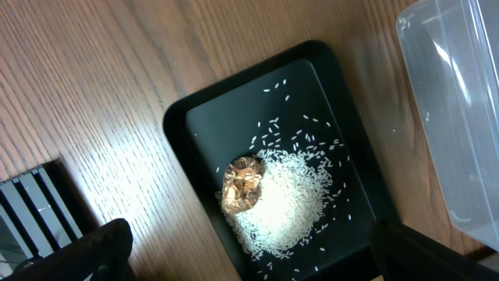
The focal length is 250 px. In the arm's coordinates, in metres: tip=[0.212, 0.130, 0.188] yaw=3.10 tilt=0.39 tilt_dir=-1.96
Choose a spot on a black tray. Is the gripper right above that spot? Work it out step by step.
Black tray: pixel (212, 119)
Going straight down, the gripper lands at: (226, 154)
Gap right in the image ~ -0.015 m
Gap up in the image ~ 0.040 m
Image right, in the arm's axes = (cos(yaw), sin(yaw)) = (cos(3.10), sin(3.10)) = (-0.999, 0.042)
Image up, in the arm's axes = (-sin(yaw), cos(yaw)) = (-0.042, -0.999)
Move = gap right * image right + gap up * image up = -0.015 * (-0.999, 0.042) + 0.040 * (-0.042, -0.999) = (0.013, -0.041) m
Goal = tip + move = (0.212, 0.130) + (0.013, -0.041) = (0.225, 0.089) m
Length of the move = sqrt(0.013**2 + (-0.041)**2) = 0.043 m
Lined up (within 0.02 m)? 0.043 >= 0.02, so no
